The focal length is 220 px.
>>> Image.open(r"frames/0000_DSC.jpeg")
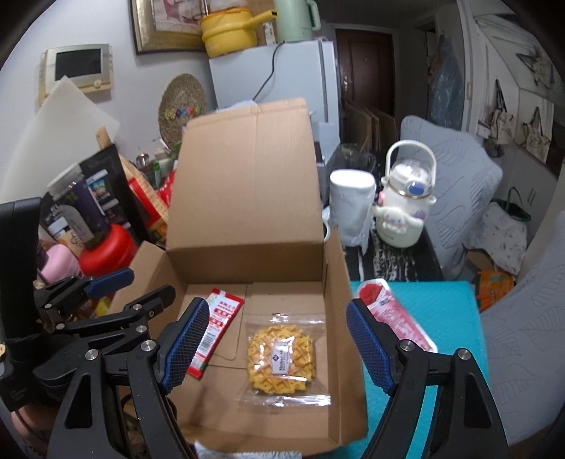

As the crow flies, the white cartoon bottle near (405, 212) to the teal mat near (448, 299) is 6.3 inches.
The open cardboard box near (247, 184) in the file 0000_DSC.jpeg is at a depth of 11.7 inches.
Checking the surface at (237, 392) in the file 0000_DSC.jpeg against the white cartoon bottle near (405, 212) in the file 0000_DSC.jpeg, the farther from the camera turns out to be the white cartoon bottle near (405, 212) in the file 0000_DSC.jpeg.
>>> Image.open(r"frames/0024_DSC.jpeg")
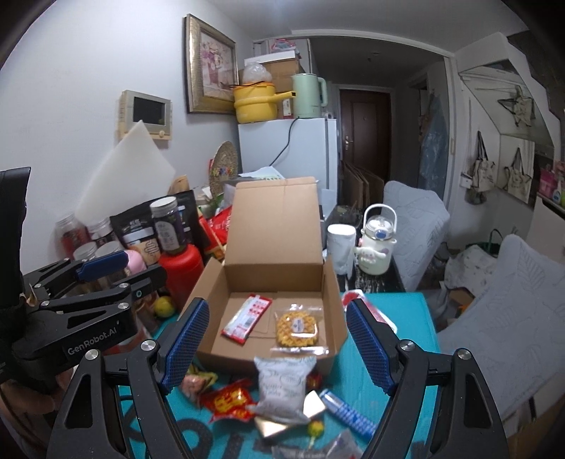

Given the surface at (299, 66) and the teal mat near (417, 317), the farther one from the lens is the surface at (299, 66).
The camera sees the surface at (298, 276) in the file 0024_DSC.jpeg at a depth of 19.6 inches.
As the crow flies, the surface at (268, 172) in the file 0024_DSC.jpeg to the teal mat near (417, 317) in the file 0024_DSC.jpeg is 30.0 inches.
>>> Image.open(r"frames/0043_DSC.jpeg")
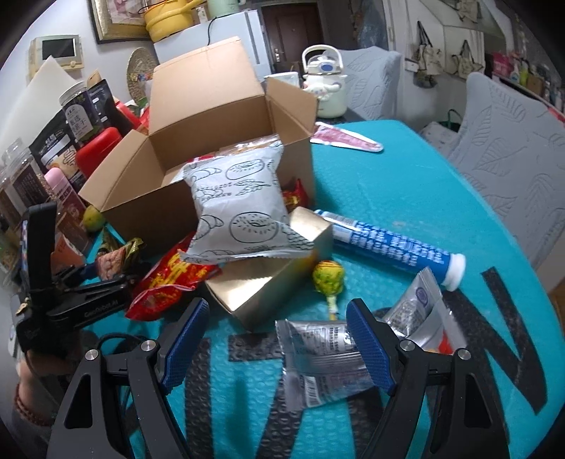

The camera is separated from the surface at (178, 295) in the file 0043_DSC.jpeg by 6.1 inches.
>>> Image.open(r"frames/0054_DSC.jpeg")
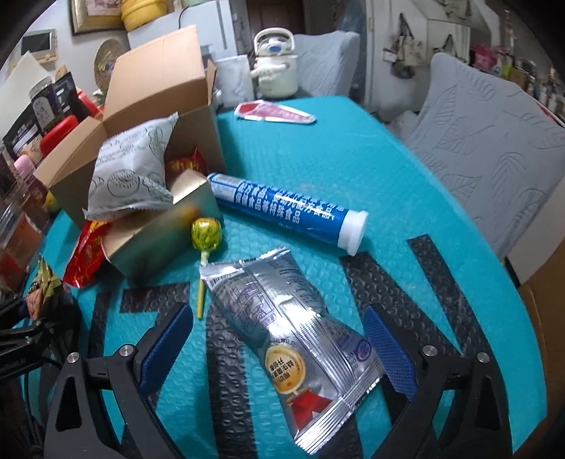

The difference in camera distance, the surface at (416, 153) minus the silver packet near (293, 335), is 13.6 inches.
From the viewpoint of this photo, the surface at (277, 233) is 6.9 inches away.
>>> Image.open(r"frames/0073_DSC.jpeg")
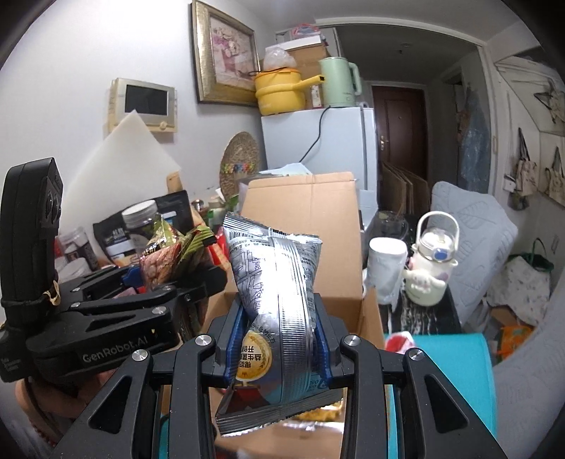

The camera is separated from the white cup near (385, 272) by 14.7 inches.
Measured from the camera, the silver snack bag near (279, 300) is 3.5 inches away.
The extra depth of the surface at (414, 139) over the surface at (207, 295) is 103.4 inches.
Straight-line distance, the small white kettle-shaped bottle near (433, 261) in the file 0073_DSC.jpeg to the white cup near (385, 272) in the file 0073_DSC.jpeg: 3.9 inches.
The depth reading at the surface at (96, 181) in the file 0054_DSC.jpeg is 4.4 inches.
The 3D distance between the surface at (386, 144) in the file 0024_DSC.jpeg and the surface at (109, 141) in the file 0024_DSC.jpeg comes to 153.1 inches.
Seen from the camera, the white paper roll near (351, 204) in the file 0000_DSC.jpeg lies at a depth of 13.2 inches.
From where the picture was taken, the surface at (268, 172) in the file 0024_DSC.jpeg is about 34.9 inches away.
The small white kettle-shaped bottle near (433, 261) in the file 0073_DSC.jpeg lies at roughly 13.0 inches from the camera.
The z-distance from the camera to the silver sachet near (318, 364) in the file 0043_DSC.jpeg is 4.9 inches.
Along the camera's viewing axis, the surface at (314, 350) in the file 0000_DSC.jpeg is 9.5 inches out.
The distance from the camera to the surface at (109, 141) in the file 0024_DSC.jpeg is 16.2 inches.
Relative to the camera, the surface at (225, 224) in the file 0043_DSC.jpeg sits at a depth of 4.9 inches.
